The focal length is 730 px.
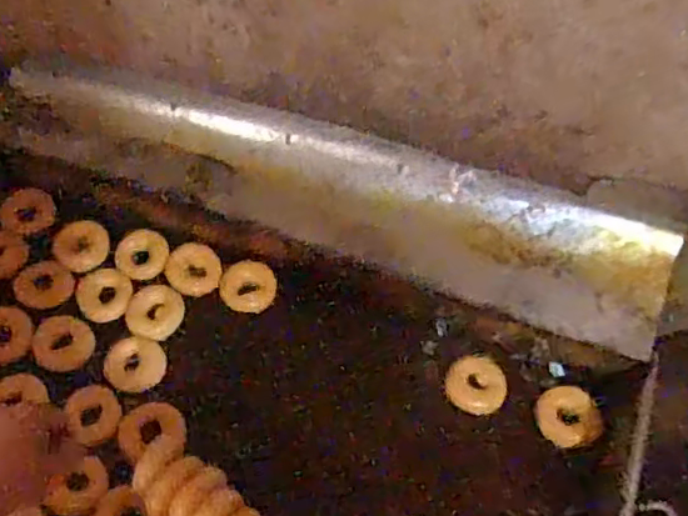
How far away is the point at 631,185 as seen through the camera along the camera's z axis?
0.82 meters

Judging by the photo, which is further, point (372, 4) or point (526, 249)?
point (526, 249)

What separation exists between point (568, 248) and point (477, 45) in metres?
0.26

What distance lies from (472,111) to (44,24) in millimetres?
499

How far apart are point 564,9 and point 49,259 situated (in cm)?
63.4

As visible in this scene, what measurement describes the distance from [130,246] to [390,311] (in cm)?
33.7

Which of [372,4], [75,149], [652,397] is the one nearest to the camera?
[372,4]

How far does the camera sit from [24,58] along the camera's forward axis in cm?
86.1

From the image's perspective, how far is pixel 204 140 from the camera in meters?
0.90

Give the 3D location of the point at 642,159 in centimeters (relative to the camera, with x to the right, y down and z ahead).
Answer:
(29.2, -9.5, 79.4)

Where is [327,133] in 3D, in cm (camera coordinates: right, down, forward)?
(-2.4, -14.3, 87.5)

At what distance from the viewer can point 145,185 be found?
0.92m

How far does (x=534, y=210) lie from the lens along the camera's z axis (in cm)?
86.8

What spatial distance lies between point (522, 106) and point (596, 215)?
0.16 metres

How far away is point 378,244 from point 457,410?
22.0 centimetres

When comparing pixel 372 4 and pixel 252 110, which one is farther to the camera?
pixel 252 110

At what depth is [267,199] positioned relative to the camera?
0.91 m

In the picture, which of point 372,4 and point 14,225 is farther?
point 14,225

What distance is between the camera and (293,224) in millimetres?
912

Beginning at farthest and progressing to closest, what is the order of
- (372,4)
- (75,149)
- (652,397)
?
(75,149) > (652,397) > (372,4)

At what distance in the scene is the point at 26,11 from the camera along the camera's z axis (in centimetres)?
84.1

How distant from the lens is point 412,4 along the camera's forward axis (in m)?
0.72

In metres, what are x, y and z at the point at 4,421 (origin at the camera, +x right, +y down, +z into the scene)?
(-0.385, 0.185, 0.777)
